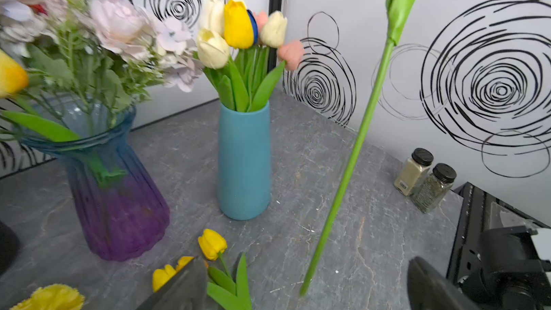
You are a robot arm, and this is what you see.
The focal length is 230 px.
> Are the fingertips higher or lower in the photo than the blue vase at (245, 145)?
Lower.
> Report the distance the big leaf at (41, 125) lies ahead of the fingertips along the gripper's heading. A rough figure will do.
Roughly 13 cm.
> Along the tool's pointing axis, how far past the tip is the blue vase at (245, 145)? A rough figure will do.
Roughly 23 cm.
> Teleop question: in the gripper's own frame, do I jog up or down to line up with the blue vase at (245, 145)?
Down.
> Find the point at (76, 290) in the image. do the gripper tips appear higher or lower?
Higher.
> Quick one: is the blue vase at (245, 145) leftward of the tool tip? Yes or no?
Yes.
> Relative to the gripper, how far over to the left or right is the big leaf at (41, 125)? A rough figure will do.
Left: 25 cm.
